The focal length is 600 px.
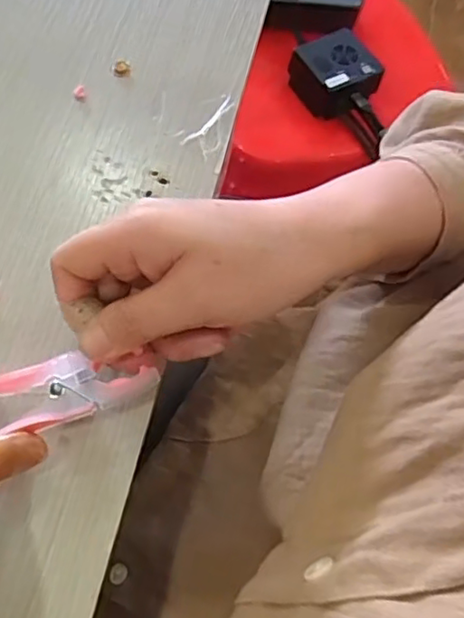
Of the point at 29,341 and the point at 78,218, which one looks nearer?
the point at 29,341

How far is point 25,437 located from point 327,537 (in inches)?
4.65

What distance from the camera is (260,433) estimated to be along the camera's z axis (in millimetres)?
356

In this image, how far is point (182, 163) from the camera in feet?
1.06

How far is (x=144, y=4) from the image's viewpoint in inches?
14.28

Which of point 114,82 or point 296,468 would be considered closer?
point 296,468

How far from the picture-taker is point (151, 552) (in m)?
0.34

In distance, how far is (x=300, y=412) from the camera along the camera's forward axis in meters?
0.31

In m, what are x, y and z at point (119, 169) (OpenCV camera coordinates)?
(-0.063, -0.078, 0.319)

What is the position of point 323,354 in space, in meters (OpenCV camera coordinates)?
(0.042, 0.021, 0.321)

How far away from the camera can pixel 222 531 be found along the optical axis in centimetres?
33.3

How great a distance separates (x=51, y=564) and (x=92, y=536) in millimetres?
20

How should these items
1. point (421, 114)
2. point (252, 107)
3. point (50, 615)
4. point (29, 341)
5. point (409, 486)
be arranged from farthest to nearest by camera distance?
point (252, 107) → point (421, 114) → point (29, 341) → point (50, 615) → point (409, 486)

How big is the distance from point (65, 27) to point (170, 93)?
0.290ft

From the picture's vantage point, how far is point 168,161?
323mm

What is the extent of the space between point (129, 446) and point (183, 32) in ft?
0.82

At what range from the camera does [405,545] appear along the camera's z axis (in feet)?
0.66

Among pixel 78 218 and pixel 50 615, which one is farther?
pixel 78 218

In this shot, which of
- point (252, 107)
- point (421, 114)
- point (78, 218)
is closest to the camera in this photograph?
point (78, 218)

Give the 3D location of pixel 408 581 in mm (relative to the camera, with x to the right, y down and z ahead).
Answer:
(47, 77, 195)

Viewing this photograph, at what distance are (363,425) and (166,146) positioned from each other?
0.18 meters

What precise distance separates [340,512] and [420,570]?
40 mm

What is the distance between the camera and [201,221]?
23.0cm
